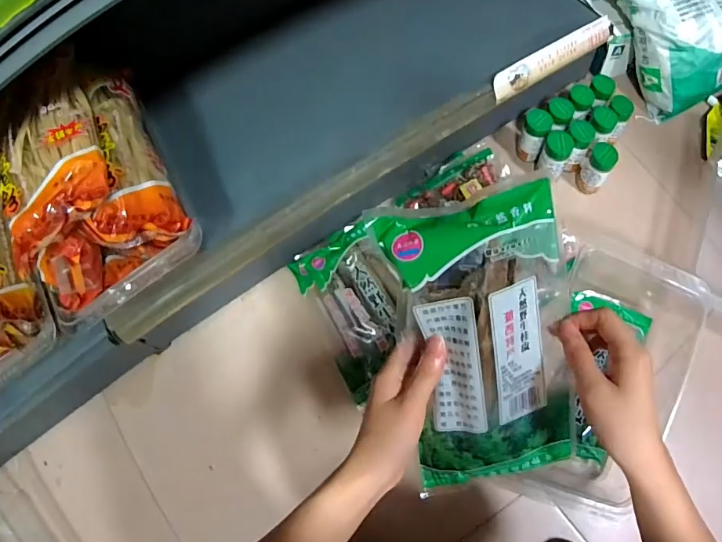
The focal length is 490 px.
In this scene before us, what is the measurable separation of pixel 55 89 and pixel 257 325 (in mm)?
434

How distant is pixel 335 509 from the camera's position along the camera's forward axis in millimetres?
311

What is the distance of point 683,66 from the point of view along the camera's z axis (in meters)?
0.65

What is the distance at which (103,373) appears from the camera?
0.66 m

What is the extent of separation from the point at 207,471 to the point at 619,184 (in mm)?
821

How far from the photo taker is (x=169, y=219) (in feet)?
1.53

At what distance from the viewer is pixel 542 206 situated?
0.30m

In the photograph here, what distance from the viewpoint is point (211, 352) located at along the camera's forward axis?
70.3cm

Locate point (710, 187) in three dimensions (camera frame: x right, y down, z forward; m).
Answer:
(0.631, -0.140, 0.700)

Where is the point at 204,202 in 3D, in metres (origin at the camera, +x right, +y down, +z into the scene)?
(-0.209, -0.087, 0.616)

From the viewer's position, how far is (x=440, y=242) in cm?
30.6

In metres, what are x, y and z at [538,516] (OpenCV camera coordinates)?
(0.233, 0.344, 0.572)

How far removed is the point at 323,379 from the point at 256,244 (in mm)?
215

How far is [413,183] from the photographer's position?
2.427 ft

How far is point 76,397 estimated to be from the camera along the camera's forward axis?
663 mm
